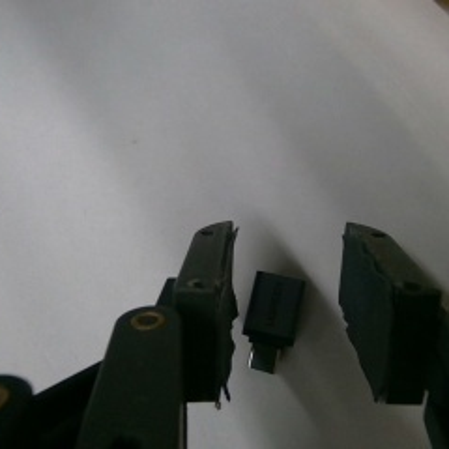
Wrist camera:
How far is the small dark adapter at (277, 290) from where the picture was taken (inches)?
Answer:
4.5 inches or so.
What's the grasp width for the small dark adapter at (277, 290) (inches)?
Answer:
Just about 0.5 inches.
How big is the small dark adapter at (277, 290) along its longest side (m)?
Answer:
It's about 0.026 meters long.
